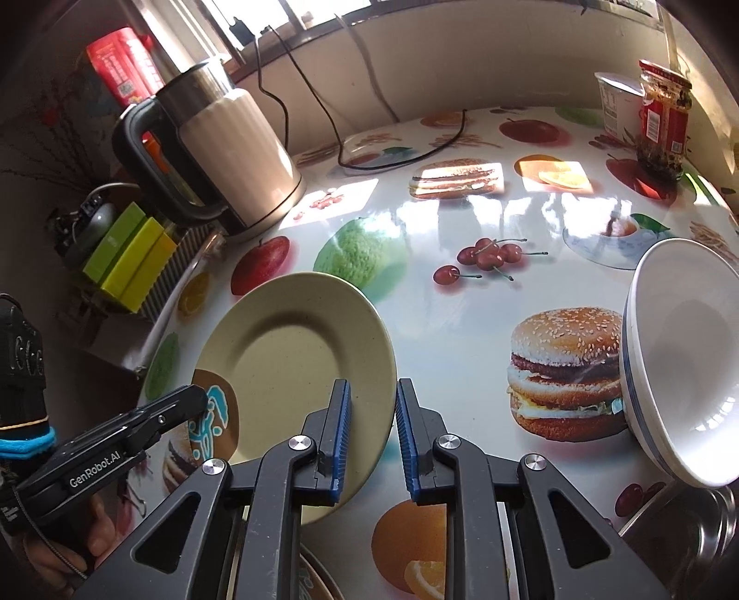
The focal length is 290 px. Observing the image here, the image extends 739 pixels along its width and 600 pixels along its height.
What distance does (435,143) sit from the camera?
1.024ft

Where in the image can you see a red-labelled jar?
[663,120]

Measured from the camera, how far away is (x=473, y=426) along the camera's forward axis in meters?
0.137

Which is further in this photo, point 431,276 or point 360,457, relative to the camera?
point 431,276

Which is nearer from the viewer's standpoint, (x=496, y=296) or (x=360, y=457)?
(x=360, y=457)

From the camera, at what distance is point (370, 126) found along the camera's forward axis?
440 mm

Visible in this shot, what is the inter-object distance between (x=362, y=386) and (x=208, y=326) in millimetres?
230

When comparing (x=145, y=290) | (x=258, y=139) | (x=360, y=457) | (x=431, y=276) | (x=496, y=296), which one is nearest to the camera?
(x=360, y=457)

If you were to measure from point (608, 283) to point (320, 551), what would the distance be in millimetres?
252

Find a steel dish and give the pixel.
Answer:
(693, 526)

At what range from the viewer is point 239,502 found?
0.204 ft

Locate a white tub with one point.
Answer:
[617, 104]

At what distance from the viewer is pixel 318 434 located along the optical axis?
0.284 ft

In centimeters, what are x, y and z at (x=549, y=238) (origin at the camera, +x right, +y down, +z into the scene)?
(13.7, -5.7, 17.9)

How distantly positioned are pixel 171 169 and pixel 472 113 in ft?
1.390

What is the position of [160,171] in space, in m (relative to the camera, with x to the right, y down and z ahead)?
(-0.205, -0.141, 0.196)

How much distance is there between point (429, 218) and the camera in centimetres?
23.5

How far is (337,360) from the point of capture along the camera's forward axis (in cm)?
14.0

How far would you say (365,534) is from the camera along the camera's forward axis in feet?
0.402

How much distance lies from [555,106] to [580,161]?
20.6cm
